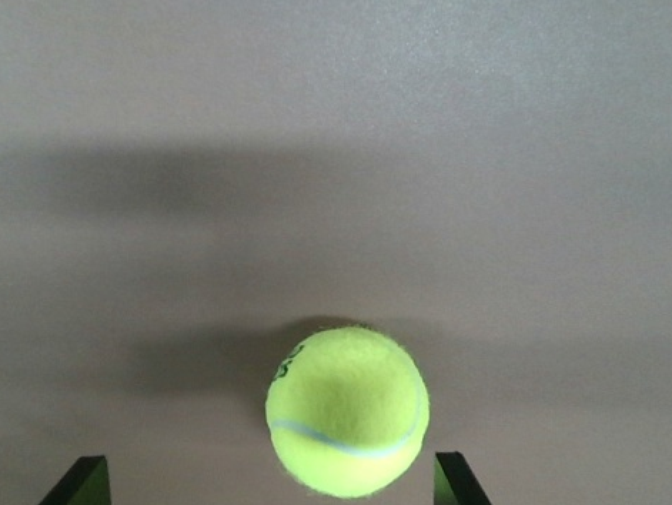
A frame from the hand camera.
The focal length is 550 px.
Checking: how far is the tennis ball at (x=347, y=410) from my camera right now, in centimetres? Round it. Looks like 21cm.
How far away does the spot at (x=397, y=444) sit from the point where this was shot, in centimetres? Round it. About 21cm.
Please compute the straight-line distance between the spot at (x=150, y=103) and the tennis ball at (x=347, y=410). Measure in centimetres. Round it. Around 15cm, point to point.
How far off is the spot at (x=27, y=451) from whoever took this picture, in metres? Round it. Somewhere near 0.27m.
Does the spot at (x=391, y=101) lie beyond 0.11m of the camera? Yes
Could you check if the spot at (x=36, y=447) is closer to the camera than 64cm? Yes
